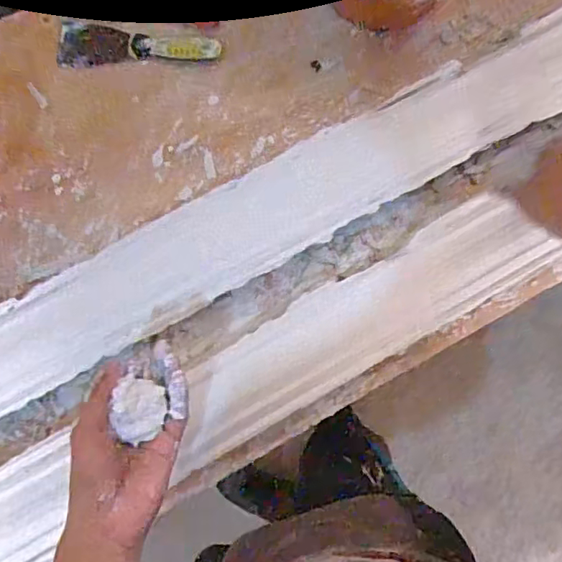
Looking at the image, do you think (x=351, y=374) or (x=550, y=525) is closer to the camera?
(x=351, y=374)

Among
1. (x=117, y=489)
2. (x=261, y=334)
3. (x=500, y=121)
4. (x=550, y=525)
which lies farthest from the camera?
(x=550, y=525)

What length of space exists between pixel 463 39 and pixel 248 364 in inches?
18.60

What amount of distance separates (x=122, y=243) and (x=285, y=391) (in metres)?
0.230

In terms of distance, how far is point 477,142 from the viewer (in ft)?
2.048

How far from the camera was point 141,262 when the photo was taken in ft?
1.893

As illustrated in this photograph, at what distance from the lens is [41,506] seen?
539mm

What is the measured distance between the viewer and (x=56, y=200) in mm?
639

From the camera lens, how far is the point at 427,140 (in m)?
0.615

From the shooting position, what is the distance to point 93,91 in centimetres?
65.1

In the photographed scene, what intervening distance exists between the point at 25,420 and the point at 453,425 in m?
1.186

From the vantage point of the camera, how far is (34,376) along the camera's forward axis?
0.561 meters

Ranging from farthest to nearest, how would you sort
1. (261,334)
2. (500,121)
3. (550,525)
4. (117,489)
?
(550,525) > (500,121) > (261,334) > (117,489)

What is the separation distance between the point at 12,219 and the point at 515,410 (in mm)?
1301

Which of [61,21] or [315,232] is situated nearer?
[315,232]

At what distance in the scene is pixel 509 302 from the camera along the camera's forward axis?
2.106ft

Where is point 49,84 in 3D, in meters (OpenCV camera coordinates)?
(-0.273, -0.232, 0.647)

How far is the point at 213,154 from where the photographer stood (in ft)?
2.135

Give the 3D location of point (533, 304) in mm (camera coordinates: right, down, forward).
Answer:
(655, 61, 1425)

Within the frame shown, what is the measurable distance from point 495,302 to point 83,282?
1.498ft

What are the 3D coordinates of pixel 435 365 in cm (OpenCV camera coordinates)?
(42.7, 23.3, 151.5)

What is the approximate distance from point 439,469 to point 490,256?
41.80 inches
